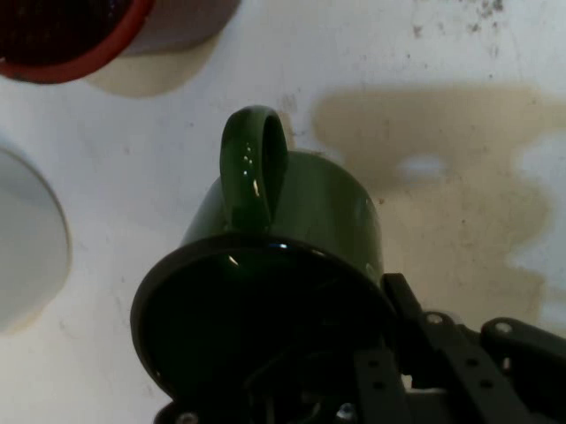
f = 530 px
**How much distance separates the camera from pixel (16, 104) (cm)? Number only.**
28.1

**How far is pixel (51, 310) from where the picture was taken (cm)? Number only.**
31.6

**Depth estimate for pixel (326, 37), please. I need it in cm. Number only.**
22.8

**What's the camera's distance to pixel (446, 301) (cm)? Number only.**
24.8

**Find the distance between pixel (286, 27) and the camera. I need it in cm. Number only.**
23.2

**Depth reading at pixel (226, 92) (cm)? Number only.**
24.8

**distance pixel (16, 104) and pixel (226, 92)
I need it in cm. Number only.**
11.8

